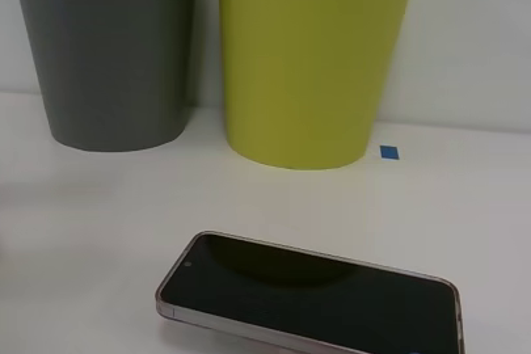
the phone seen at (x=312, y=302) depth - 28.4 cm
